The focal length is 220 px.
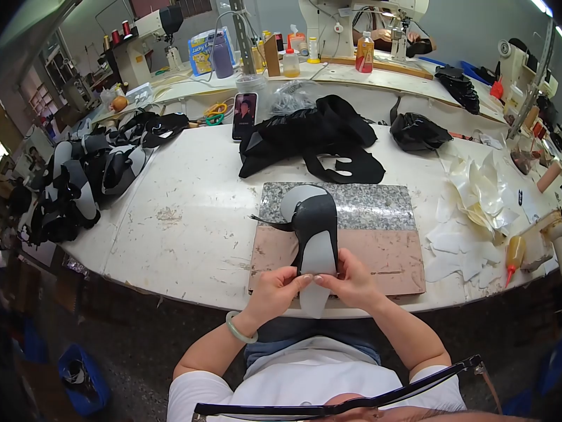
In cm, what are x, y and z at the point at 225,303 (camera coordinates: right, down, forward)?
(-12.0, 20.0, 43.0)

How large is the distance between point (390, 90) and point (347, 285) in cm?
73.3

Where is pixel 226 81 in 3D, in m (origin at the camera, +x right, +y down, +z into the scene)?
(-0.233, -0.544, 0.781)

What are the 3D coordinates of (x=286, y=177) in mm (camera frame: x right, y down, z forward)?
(14, -89, 576)

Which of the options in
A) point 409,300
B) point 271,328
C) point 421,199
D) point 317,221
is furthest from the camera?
point 421,199

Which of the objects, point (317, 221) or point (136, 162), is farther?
point (136, 162)

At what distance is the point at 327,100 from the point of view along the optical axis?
1.971 ft

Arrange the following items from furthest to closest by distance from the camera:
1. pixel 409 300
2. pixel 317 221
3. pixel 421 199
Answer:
1. pixel 421 199
2. pixel 409 300
3. pixel 317 221

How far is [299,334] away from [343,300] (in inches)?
8.90

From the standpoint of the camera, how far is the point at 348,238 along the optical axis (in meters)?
0.451

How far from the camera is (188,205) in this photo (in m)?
0.573

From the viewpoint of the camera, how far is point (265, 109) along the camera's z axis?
0.688 metres

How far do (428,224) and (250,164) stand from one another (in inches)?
19.71

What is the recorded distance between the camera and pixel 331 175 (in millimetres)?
556

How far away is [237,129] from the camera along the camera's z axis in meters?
0.663

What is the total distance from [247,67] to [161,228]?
590mm

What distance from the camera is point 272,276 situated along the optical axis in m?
0.330

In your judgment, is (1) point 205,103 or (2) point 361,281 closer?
(2) point 361,281

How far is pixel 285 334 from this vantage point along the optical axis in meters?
0.459

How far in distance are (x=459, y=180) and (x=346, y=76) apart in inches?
21.56

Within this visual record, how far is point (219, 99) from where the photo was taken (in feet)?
2.536

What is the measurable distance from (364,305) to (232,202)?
0.402 m

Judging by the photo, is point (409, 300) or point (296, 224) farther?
point (409, 300)
